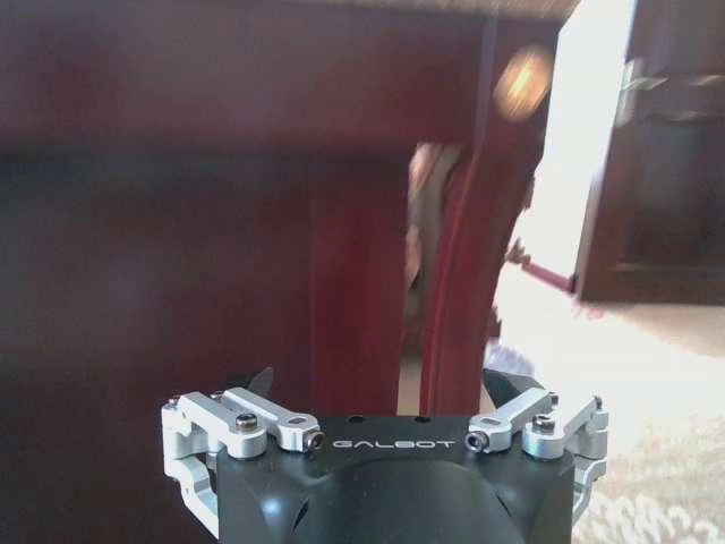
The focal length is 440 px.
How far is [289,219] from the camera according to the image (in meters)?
0.794

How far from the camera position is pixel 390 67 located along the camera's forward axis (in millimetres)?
341

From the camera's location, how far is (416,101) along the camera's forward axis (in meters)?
0.352

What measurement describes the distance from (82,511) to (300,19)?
0.890 meters

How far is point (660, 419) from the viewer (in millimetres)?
1116

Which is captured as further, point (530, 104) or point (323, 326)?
point (323, 326)

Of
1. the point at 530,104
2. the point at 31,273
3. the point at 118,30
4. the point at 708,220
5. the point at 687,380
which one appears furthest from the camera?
the point at 708,220

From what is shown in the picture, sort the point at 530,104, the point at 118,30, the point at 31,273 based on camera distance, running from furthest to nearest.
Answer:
the point at 31,273
the point at 530,104
the point at 118,30

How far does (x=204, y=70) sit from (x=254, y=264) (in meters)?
0.508

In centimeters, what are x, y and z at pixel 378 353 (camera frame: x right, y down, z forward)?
(4.2, 15.6, 88.5)

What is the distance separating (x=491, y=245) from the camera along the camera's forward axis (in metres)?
0.453

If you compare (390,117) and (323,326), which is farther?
(323,326)

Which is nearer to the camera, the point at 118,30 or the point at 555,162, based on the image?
the point at 118,30

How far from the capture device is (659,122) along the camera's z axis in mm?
1766

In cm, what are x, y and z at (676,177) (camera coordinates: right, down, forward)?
(132.1, -40.5, 182.1)

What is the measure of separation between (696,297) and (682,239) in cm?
27.9

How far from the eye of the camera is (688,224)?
1.871m

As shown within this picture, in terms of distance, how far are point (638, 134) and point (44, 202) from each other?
201.2 cm

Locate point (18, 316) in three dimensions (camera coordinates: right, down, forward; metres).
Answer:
(-0.590, 0.073, 0.762)

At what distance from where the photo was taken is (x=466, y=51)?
0.347 m

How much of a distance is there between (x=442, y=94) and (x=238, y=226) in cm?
51.7

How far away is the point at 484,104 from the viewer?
1.191 feet

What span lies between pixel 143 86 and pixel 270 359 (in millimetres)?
617
